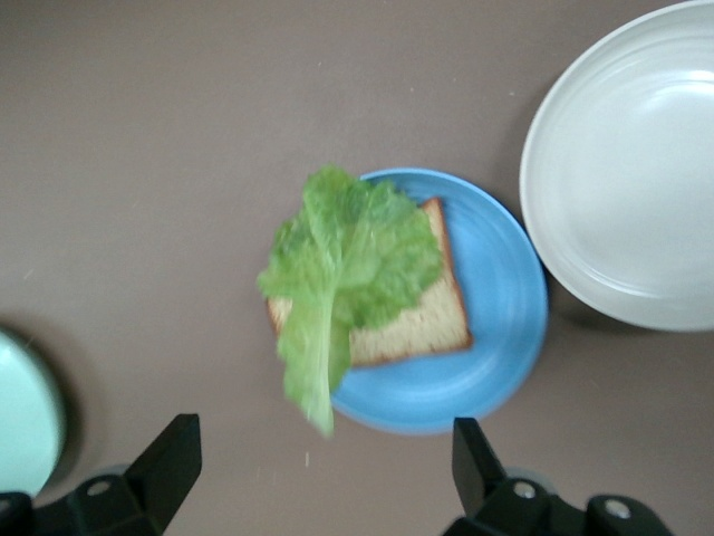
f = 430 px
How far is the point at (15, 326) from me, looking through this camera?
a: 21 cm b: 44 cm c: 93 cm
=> b
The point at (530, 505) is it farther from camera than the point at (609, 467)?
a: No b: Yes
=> a
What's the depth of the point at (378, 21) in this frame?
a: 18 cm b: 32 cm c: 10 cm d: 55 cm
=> b
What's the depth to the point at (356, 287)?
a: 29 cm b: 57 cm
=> a
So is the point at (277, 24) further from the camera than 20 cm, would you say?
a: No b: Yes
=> b
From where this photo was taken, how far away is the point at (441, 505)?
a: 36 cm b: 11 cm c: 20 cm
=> a
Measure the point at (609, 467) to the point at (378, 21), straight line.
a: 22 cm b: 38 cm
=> b
